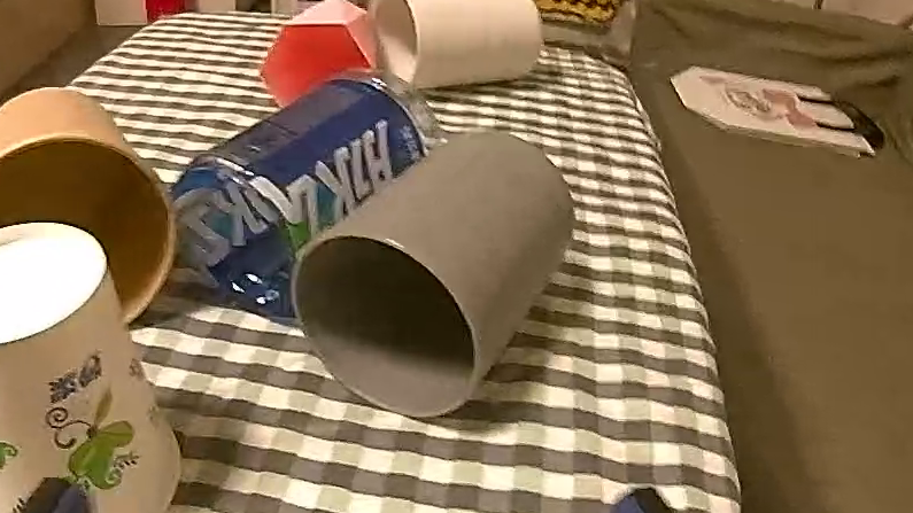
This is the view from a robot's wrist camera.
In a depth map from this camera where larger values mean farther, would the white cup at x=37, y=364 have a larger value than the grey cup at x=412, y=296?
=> no
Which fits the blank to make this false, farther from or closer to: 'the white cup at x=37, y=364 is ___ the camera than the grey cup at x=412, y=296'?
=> farther from
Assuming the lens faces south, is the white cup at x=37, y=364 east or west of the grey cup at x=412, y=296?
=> east
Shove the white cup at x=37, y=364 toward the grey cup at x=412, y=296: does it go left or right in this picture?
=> right
